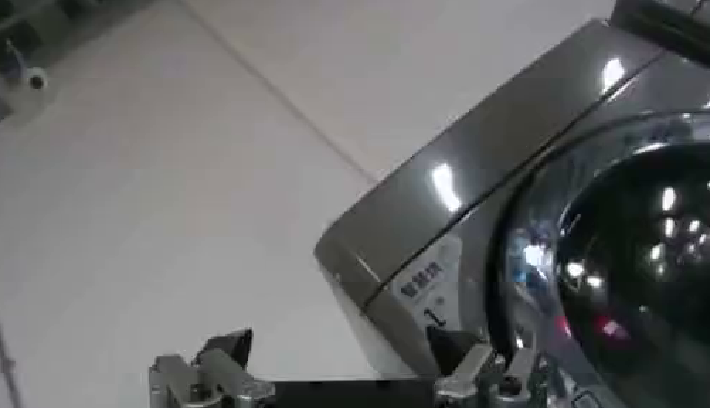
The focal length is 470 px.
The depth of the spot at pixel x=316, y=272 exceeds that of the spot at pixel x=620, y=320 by 0.83 m.
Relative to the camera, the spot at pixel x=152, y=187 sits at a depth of 1.77 m.
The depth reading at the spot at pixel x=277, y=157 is 1.78 m.
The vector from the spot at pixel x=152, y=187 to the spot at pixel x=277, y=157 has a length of 0.51 m.
